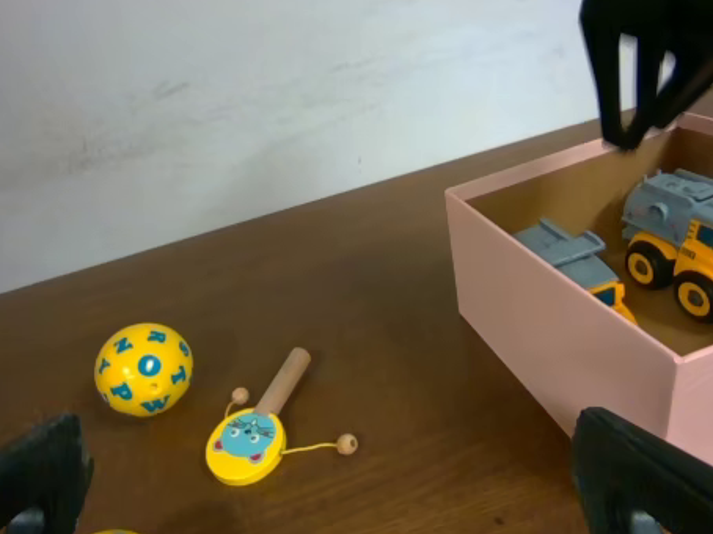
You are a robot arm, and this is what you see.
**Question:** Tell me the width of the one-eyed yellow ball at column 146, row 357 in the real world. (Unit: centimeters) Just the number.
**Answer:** 6.2

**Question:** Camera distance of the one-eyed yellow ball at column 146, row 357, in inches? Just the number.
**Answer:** 13.0

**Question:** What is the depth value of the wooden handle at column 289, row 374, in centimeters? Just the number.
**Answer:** 35.0

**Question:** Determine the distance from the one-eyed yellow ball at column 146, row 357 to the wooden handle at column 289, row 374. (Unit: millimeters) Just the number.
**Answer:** 95

